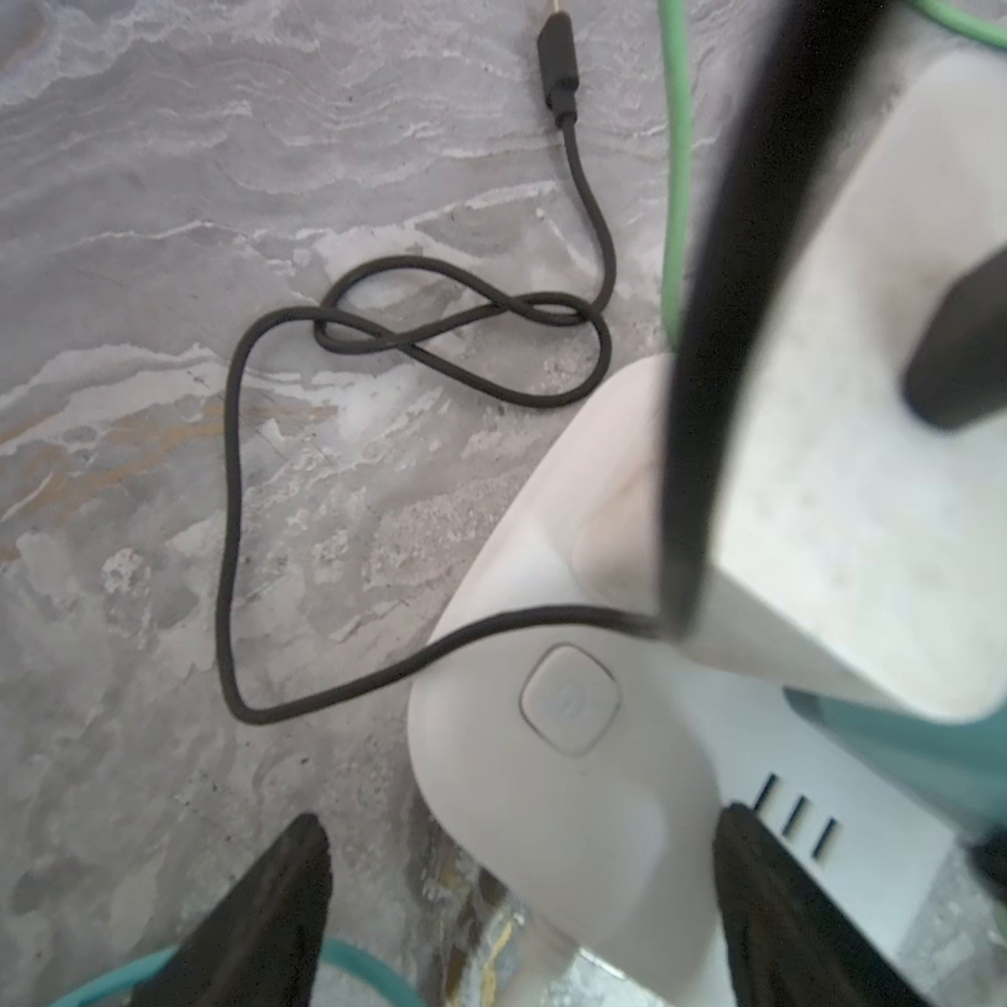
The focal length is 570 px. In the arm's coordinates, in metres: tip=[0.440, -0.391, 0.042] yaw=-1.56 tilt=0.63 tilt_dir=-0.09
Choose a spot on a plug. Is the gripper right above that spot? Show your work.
Plug: pixel (554, 44)
Going straight down, the gripper lands at: (515, 841)
Error right in the picture ~ 0.012 m
Error up in the picture ~ 0.165 m
Picture right, in the arm's axes = (cos(yaw), sin(yaw)) = (cos(-1.56), sin(-1.56)) = (0.011, -1.000)
Picture up, in the arm's axes = (-sin(yaw), cos(yaw)) = (1.000, 0.011)
Move = error right * picture right + error up * picture up = 0.012 * (0.011, -1.000) + 0.165 * (1.000, 0.011) = (0.165, -0.010) m
Target = tip + move = (0.440, -0.391) + (0.165, -0.010) = (0.605, -0.401) m
Distance to move = sqrt(0.165**2 + (-0.010)**2) = 0.165 m
Lined up (within 0.02 m)? 0.165 >= 0.02, so no
